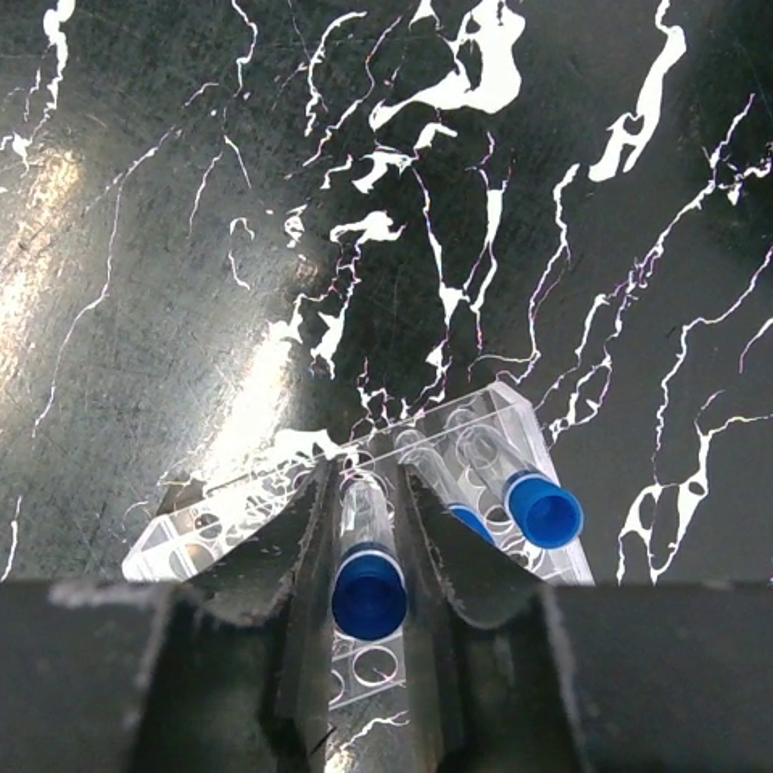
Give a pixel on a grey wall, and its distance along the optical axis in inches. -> not in frame
Give a pixel on a blue-capped tube, and its distance along the optical axis in inches. -> column 371, row 593, 4in
